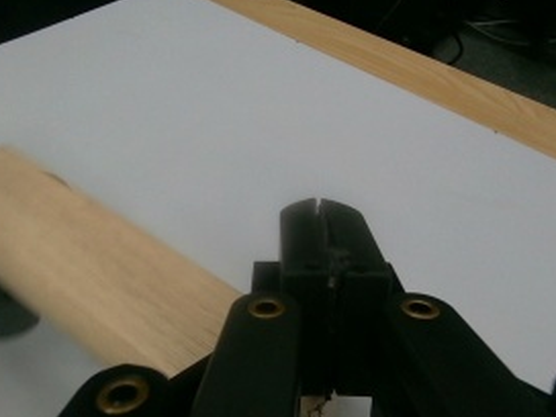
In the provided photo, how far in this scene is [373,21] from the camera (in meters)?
1.449

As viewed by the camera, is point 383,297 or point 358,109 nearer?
point 383,297

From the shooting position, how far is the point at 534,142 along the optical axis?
363 mm

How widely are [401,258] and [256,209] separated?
0.093 m

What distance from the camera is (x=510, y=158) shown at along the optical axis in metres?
0.318

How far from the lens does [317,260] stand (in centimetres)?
8.0

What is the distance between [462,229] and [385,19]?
1.315 m

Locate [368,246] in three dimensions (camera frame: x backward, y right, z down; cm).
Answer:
(-8.5, 1.7, 0.7)

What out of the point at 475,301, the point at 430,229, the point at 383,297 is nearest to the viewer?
the point at 383,297

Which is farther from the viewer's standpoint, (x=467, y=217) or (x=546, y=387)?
(x=467, y=217)

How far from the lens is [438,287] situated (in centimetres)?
24.5

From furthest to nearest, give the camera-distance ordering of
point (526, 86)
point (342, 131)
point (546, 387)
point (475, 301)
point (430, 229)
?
point (526, 86), point (342, 131), point (430, 229), point (475, 301), point (546, 387)

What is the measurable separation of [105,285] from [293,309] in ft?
0.203

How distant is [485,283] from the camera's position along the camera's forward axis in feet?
0.812

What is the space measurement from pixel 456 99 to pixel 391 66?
2.90 inches

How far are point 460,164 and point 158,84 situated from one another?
24.9cm

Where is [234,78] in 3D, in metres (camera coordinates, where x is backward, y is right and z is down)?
(-0.384, -0.038, -0.112)

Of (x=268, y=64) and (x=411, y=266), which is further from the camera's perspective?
(x=268, y=64)

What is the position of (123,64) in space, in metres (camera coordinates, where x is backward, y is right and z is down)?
(-0.399, -0.139, -0.129)

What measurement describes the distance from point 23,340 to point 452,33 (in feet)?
6.066

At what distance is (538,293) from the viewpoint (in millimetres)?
243

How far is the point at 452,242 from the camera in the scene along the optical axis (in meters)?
0.267

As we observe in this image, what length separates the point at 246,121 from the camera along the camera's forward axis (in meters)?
0.345
